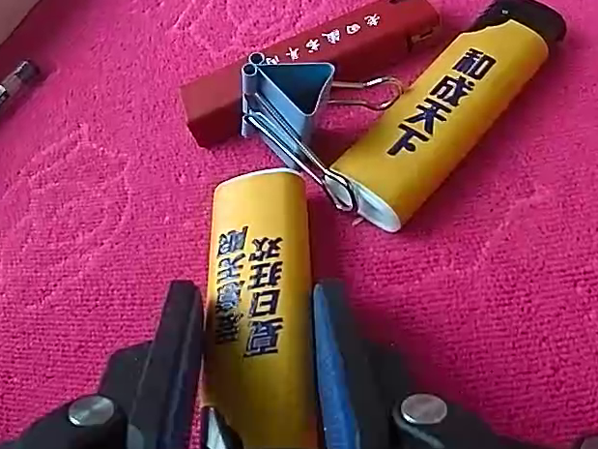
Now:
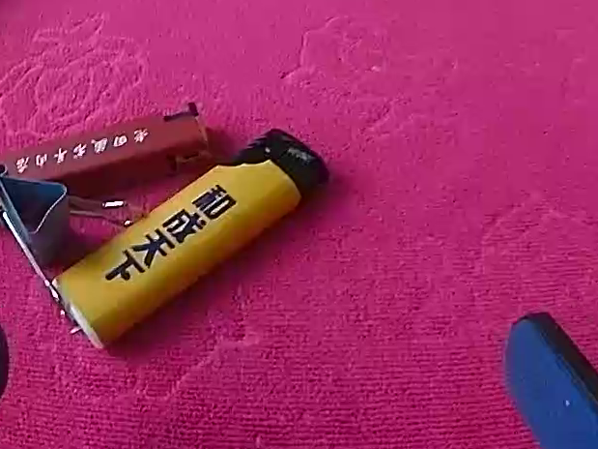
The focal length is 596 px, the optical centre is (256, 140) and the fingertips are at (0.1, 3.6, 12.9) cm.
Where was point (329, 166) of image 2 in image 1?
[565, 20]
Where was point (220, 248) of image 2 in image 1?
[493, 107]
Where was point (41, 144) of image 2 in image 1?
[259, 52]
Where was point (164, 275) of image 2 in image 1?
[449, 140]
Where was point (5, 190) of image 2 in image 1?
[268, 78]
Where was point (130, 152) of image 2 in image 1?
[368, 37]
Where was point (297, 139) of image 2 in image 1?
out of view
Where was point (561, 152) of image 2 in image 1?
out of view
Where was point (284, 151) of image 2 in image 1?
[521, 10]
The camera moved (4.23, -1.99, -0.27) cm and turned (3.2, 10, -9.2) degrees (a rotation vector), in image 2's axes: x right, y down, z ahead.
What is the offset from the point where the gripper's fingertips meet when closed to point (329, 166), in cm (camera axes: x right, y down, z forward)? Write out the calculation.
Same point in image 1: (565, 20)
Lens distortion: too large to triangulate
Depth ≈ 17.8 cm
Right of the camera = (x - centre x) × depth / focal length = (329 - 256) × 17.8 / 596 = 2.2 cm
Down from the camera = (y - centre y) × depth / focal length = (166 - 140) × 17.8 / 596 = 0.8 cm
From the fingertips = (right, down, depth) - fingertips = (2.2, 0.8, 17.8) - (0.1, 3.6, 12.9) = (2.1, -2.8, 4.9) cm
Would the fingertips close on that exact spot? no
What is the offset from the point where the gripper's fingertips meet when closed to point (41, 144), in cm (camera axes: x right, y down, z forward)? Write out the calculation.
Same point in image 1: (259, 52)
Lens distortion: too large to triangulate
Depth ≈ 17.5 cm
Right of the camera ≈ -6.6 cm
Down from the camera ≈ 0.1 cm
From the fingertips = (right, down, depth) - fingertips = (-6.6, 0.1, 17.5) - (0.1, 3.6, 12.9) = (-6.7, -3.5, 4.6) cm
Would the fingertips close on that exact spot? no
